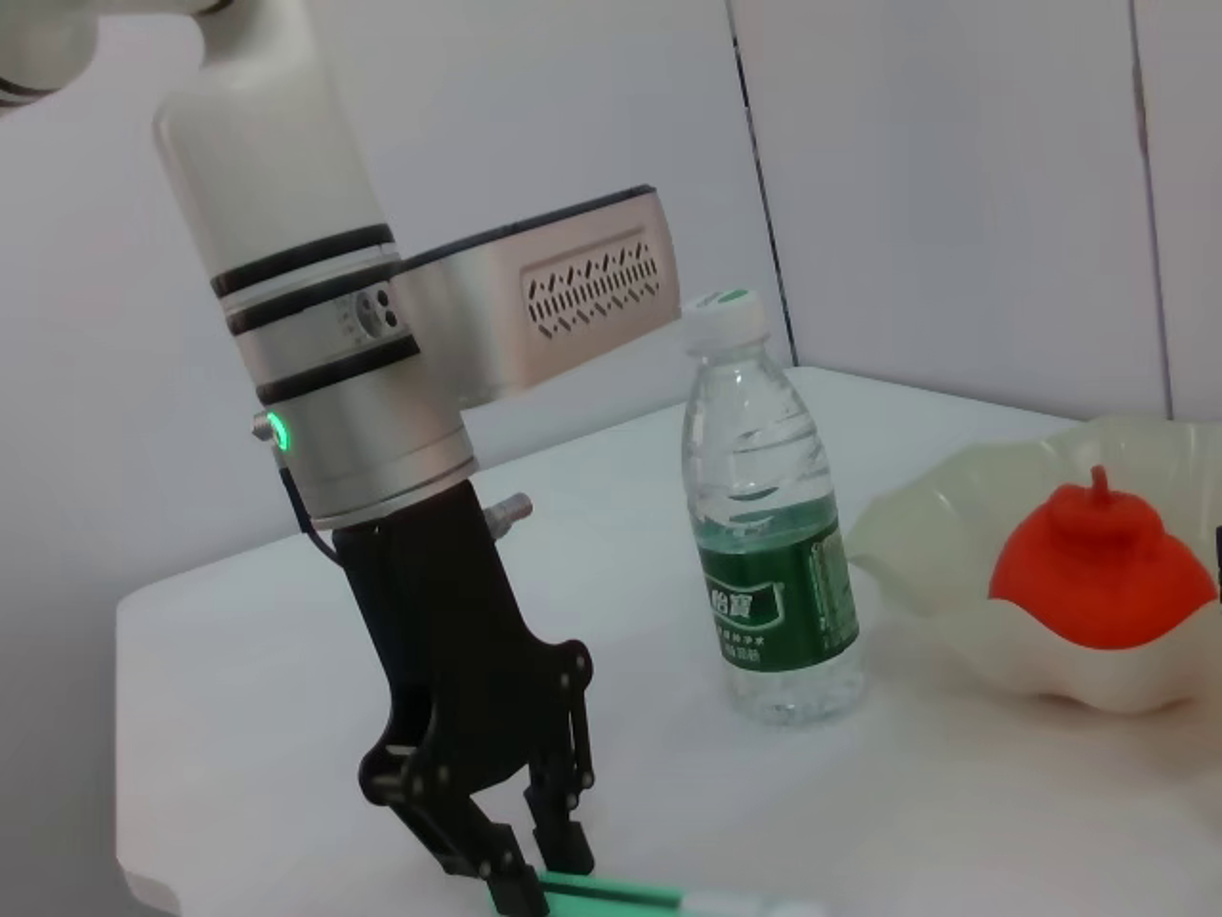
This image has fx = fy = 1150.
<question>Is the bottle at (757, 476)'s width bigger than 80 millimeters? True or false?</question>
<answer>false</answer>
<question>Along whichever side is longest, how long is the bottle at (757, 476)?</question>
<answer>176 millimeters</answer>
<question>Which of these two is further from the camera: the fruit plate, the bottle at (757, 476)?</question>
<answer>the fruit plate</answer>
